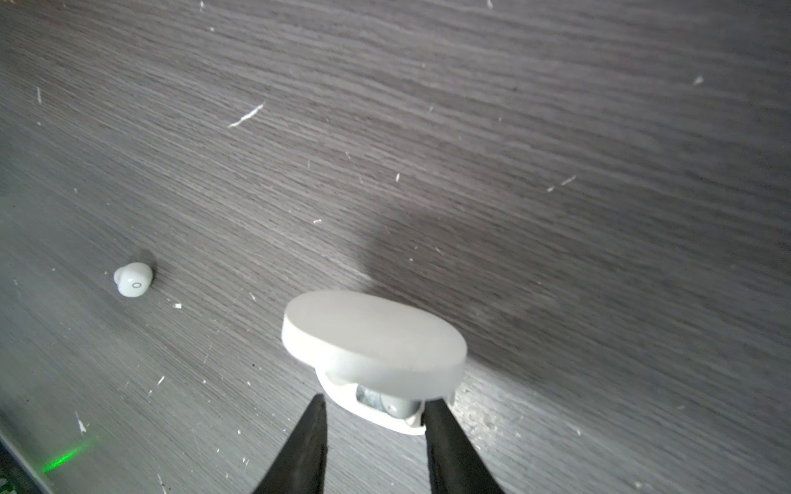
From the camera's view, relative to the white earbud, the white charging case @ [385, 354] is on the right.
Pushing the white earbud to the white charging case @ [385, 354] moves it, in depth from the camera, closer
